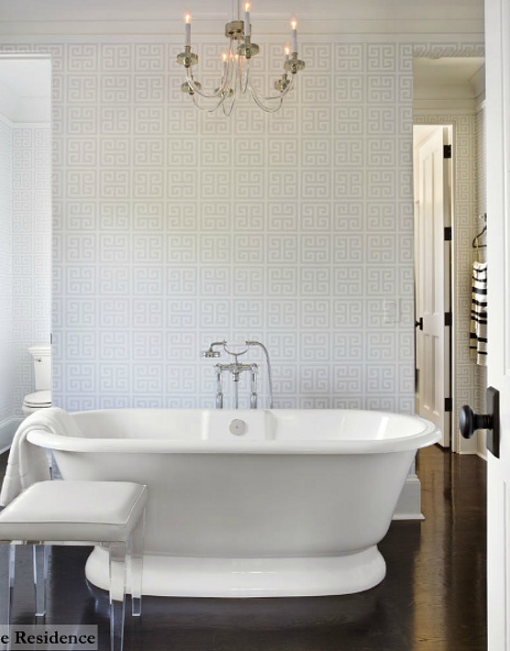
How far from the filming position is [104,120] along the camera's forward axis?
3.41 meters

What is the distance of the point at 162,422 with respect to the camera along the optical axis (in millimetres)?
3108

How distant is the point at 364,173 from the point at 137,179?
1265 millimetres

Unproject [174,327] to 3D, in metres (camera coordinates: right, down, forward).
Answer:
(-0.45, 0.01, 3.47)

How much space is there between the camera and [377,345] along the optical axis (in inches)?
136

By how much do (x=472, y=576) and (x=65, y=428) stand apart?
1851 mm

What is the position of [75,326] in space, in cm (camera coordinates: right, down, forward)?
(-101, 1, 347)

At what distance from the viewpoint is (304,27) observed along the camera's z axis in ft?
11.0

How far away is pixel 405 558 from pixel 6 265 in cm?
378

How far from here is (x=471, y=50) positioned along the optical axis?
3377 mm

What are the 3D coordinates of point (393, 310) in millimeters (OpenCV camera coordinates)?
(773, -85, 3455)

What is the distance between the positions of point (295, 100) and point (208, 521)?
7.42ft

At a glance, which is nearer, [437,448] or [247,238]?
[247,238]

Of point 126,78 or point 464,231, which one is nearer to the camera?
point 126,78

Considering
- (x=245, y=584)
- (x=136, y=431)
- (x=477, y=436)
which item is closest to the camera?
(x=245, y=584)

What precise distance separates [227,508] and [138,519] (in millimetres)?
369

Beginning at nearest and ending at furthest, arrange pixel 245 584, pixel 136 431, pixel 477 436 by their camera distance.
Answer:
pixel 245 584, pixel 136 431, pixel 477 436

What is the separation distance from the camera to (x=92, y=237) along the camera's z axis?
11.3 feet

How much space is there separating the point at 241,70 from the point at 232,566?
8.26ft

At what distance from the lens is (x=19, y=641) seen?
83.9 inches

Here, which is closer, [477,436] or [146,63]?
[146,63]

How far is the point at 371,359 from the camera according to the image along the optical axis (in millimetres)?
3462

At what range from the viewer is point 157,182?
3.42 m
